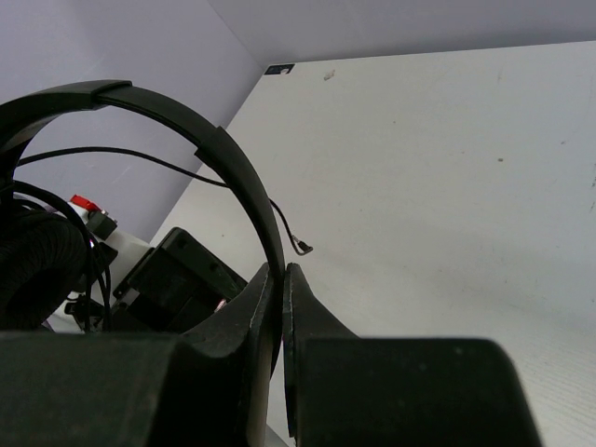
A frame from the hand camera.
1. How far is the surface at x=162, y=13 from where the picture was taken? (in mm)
About 837 millimetres
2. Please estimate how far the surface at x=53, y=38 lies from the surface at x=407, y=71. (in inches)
About 27.6 inches
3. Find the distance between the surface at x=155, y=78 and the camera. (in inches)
About 34.0 inches
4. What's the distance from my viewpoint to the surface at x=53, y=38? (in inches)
About 28.2 inches
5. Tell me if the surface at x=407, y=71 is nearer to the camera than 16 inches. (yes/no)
No
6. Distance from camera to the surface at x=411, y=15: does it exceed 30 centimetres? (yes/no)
Yes
